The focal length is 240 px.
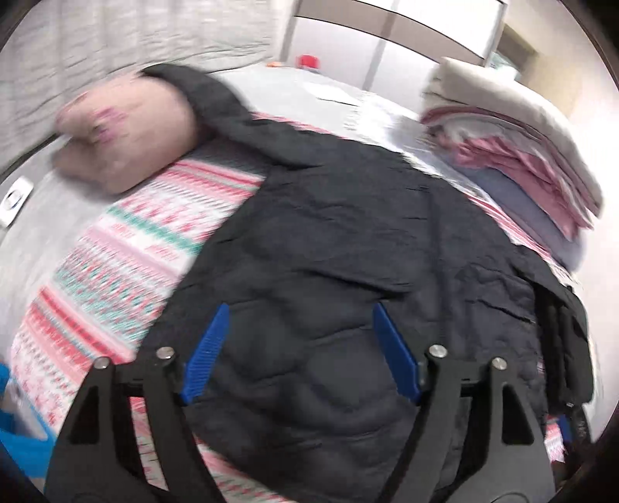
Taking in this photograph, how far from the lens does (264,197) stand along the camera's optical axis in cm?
30.2

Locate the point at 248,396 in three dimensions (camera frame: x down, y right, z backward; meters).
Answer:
(0.124, -0.043, -0.163)

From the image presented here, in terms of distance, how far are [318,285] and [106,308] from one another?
219mm

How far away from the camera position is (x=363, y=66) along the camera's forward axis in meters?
1.57

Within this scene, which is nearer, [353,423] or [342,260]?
[353,423]

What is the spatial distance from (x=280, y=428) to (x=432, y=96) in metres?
0.85

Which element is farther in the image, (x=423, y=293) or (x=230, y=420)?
(x=423, y=293)

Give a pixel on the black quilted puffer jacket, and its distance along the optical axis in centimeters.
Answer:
(348, 279), 23.4 centimeters

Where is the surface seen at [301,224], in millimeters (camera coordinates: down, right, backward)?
(-23, 1, -276)

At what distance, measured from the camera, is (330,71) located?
1.69m

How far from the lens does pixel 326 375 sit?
177 mm

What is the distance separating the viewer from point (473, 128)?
0.48 meters

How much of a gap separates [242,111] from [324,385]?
0.41 m

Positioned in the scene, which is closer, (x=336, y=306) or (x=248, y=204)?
(x=336, y=306)

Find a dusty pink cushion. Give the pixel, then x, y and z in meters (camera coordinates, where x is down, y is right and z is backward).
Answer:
[127, 135], at (-0.150, -0.237, -0.236)

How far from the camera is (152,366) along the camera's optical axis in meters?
0.06

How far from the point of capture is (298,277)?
0.749 ft

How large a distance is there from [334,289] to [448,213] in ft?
1.01

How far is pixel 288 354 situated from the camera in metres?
0.18
